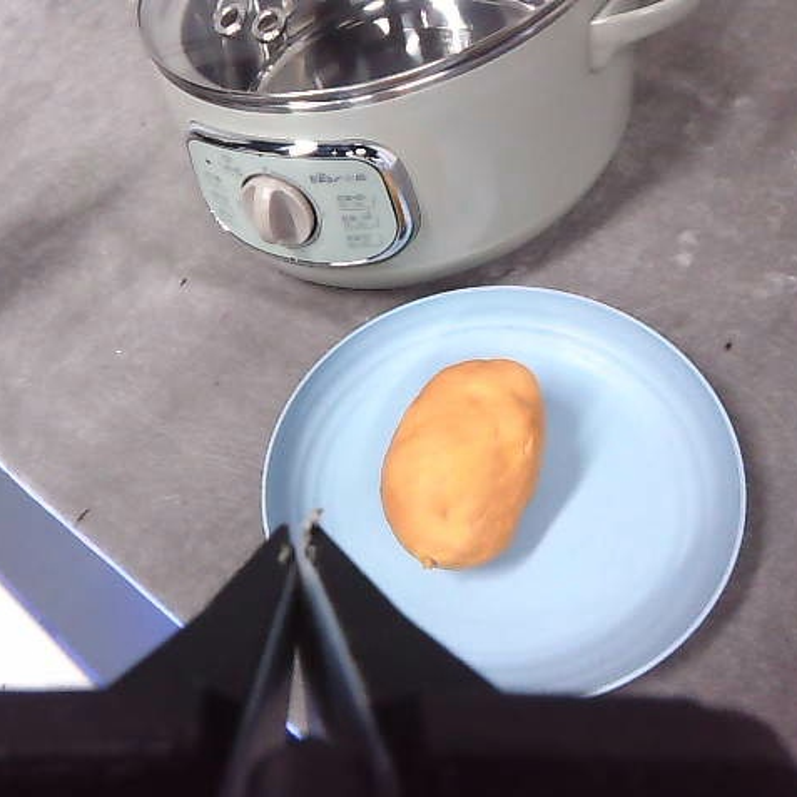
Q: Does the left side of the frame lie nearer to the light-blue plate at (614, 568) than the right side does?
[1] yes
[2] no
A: [2] no
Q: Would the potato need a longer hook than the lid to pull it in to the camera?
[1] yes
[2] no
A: [2] no
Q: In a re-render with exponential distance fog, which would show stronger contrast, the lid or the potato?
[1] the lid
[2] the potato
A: [2] the potato
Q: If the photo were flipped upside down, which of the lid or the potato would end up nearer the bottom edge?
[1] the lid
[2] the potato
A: [1] the lid
